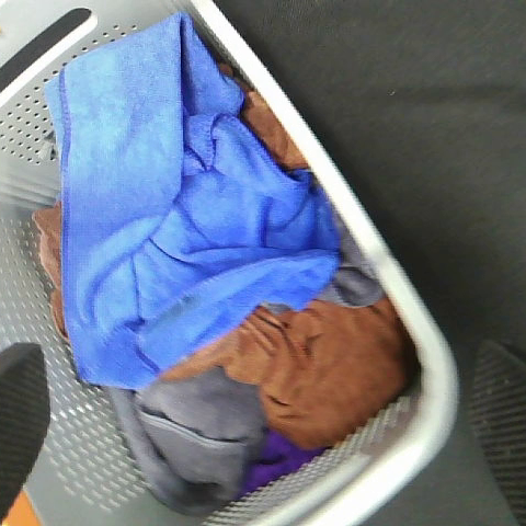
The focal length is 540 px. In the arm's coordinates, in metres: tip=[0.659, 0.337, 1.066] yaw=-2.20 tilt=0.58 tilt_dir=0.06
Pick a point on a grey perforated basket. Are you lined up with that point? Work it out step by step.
Grey perforated basket: pixel (396, 292)
Spot straight below the gripper: (413, 309)
Gap right in the picture ~ 0.008 m (measured in the arm's xy plane; from this camera angle, the point appears left of the landing spot)
Gap up in the picture ~ 0.017 m
Picture right, in the arm's axes = (cos(yaw), sin(yaw)) = (cos(-2.20), sin(-2.20)) = (-0.589, -0.808)
Picture up, in the arm's axes = (-sin(yaw), cos(yaw)) = (0.808, -0.589)
Move = gap right * picture right + gap up * picture up = 0.008 * (-0.589, -0.808) + 0.017 * (0.808, -0.589) = (0.009, -0.016) m
New position = tip + move = (0.659, 0.337) + (0.009, -0.016) = (0.668, 0.321) m
Distance to move = sqrt(0.009**2 + (-0.016)**2) = 0.018 m
Lined up (within 0.02 m)? 0.018 < 0.02, so yes
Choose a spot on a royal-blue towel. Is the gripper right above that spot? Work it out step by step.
Royal-blue towel: pixel (170, 208)
Spot straight below the gripper: (413, 309)
Gap right in the picture ~ -0.174 m
Gap up in the picture ~ 0.075 m
Picture right, in the arm's axes = (cos(yaw), sin(yaw)) = (cos(-2.20), sin(-2.20)) = (-0.589, -0.808)
Picture up, in the arm's axes = (-sin(yaw), cos(yaw)) = (0.808, -0.589)
Move = gap right * picture right + gap up * picture up = -0.174 * (-0.589, -0.808) + 0.075 * (0.808, -0.589) = (0.163, 0.096) m
New position = tip + move = (0.659, 0.337) + (0.163, 0.096) = (0.822, 0.433) m
Distance to move = sqrt(0.163**2 + 0.096**2) = 0.189 m
Lined up (within 0.02 m)? 0.189 >= 0.02, so no
